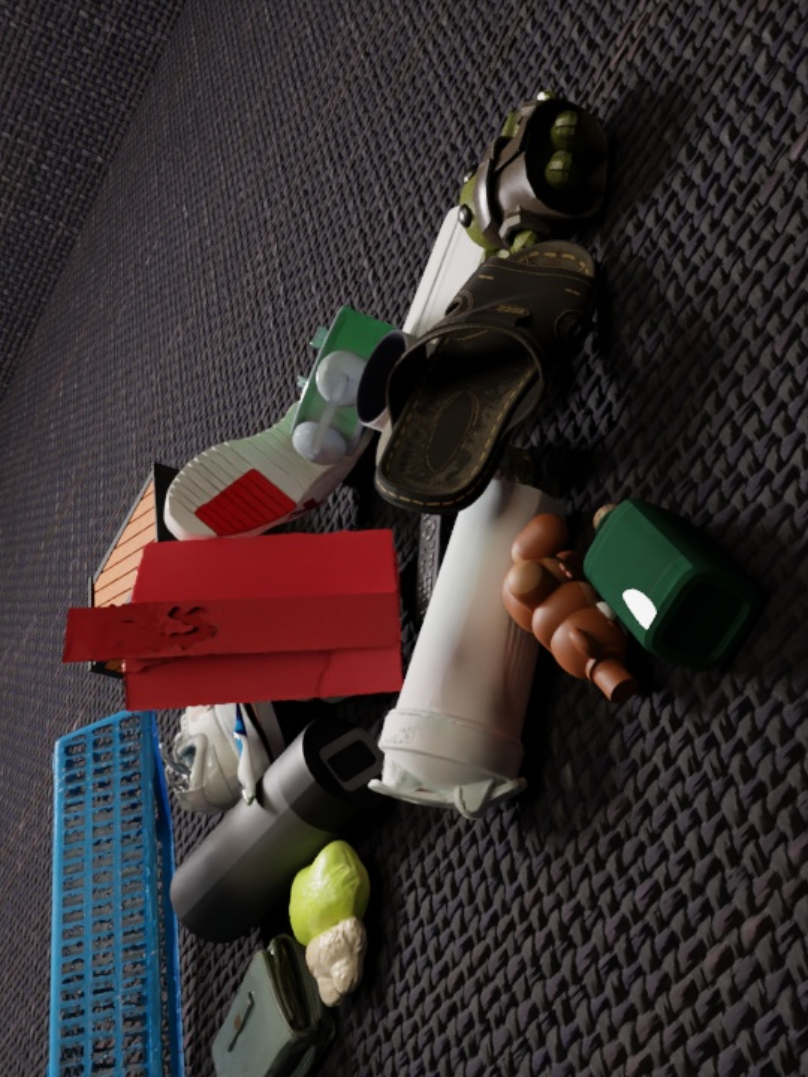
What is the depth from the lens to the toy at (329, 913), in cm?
103.4
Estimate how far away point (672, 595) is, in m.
0.773
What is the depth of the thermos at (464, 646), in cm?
92.2
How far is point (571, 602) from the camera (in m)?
0.811
